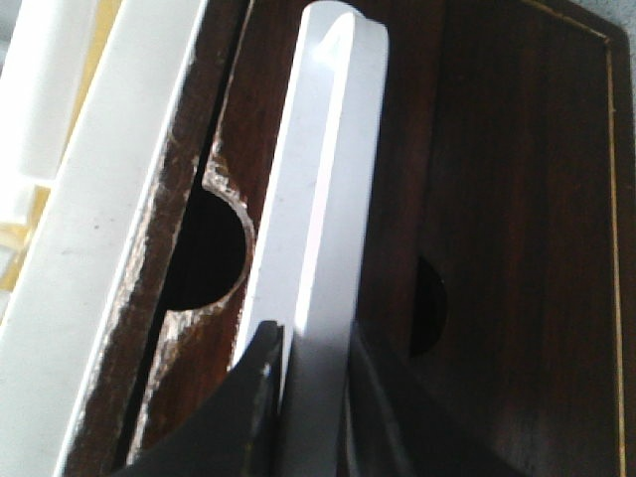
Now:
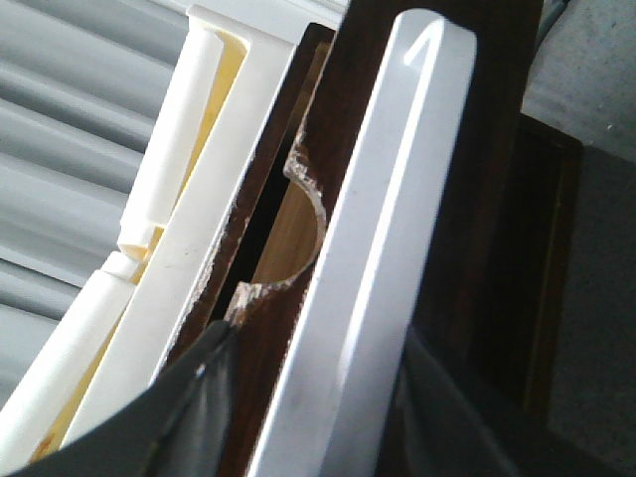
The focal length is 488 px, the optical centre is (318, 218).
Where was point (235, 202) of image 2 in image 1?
[171, 135]
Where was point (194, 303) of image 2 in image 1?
[120, 312]
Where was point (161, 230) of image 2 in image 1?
[46, 190]
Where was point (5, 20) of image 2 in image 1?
out of view
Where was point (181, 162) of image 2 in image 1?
[69, 73]
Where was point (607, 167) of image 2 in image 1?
out of view
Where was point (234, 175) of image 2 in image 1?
[164, 91]
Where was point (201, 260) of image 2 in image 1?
[124, 237]
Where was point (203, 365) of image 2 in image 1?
on the gripper
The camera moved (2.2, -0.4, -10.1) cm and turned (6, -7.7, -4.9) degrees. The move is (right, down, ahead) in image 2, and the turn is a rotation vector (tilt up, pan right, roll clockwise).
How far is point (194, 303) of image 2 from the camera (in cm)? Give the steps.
Same point in image 1: (120, 312)
Lens distortion: small
With the camera's turn undone = (120, 312) rotated by (-6, 7.7, 4.9) degrees = (180, 346)
Disparity in y = 346 − 303 = 43 px
Pixels from centre = 346 − 218 = 128 px
Depth = (focal length × move down − pixels from centre × move ahead) ÷ disparity = (488 × (-0.4) − 128 × (-10.1)) ÷ 43 = (-195.2 − (-1292.8)) ÷ 43 = 1097.6 ÷ 43 = 25.5 cm
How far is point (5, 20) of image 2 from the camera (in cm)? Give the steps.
Same point in image 1: out of view, so can't triangulate
Depth by eye ≈ 86.9 cm
